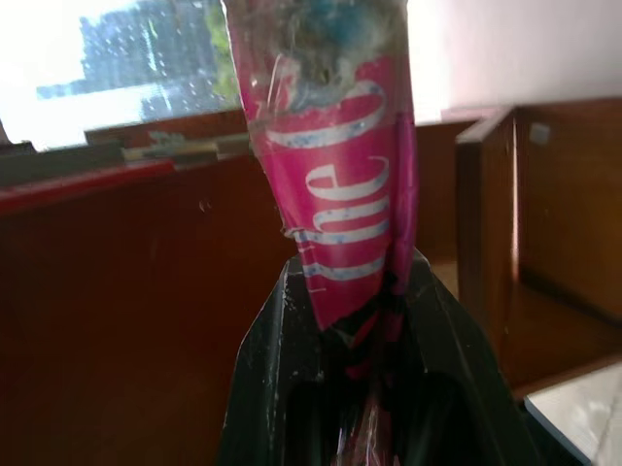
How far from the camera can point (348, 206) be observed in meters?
0.058

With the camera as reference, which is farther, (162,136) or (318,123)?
(162,136)

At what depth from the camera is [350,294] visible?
0.200ft

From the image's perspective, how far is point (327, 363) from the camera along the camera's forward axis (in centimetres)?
6.1

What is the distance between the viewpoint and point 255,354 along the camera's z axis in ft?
0.198

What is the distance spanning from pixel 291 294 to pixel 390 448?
0.034 meters

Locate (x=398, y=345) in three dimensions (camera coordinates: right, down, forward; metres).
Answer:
(0.015, 0.019, 0.065)

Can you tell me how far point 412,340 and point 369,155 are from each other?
0.030 meters

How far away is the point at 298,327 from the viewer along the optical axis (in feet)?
0.205

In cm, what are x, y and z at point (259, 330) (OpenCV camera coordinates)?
(-0.9, 1.6, 6.5)

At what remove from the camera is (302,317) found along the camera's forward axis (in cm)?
6.4

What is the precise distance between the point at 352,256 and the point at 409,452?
0.114 feet

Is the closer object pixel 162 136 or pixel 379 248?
pixel 379 248

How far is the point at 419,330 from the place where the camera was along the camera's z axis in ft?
0.198

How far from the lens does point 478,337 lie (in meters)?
0.061

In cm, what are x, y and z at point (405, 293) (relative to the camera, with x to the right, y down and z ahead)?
(1.6, 1.0, 6.7)

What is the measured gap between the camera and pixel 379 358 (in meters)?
0.066

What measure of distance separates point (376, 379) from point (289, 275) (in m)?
0.024

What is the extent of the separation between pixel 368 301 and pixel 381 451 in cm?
3.1

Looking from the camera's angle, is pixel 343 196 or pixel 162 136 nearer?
pixel 343 196

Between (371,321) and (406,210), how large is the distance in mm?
19
